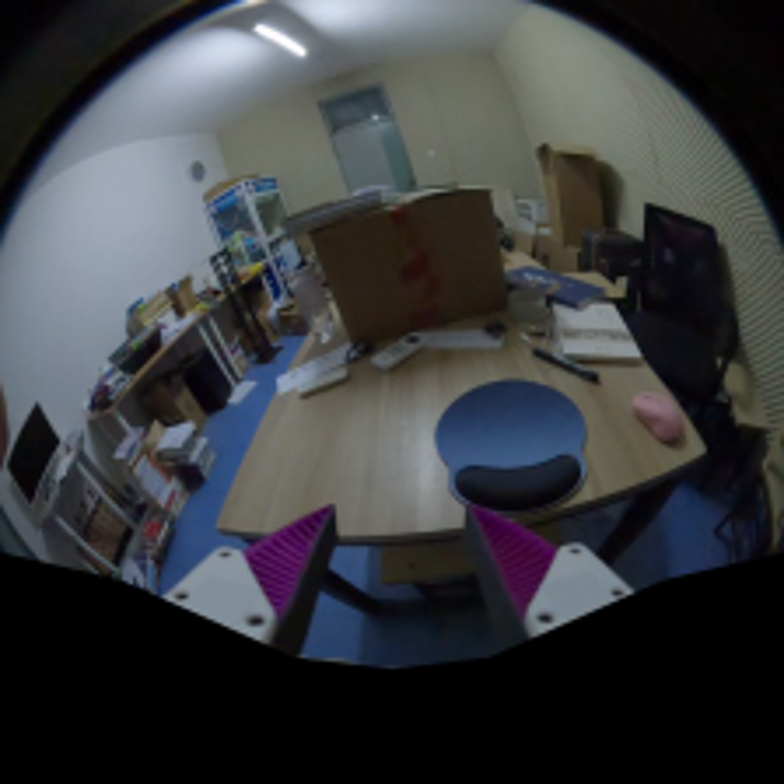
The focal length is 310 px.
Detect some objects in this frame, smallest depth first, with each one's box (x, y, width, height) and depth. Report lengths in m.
blue mouse pad: [434, 382, 154, 129]; 0.411 m
white notebook: [553, 304, 87, 56]; 0.530 m
cardboard box: [312, 189, 196, 154]; 0.641 m
blue book: [504, 266, 102, 42]; 0.666 m
white remote control: [298, 368, 48, 28]; 0.666 m
white remote control: [371, 332, 53, 39]; 0.671 m
cardboard box: [536, 144, 70, 101]; 1.510 m
cardboard box: [126, 290, 46, 46]; 1.735 m
cardboard box: [140, 374, 66, 56]; 1.738 m
cardboard box: [164, 276, 36, 42]; 2.031 m
cardboard box: [536, 234, 45, 39]; 2.104 m

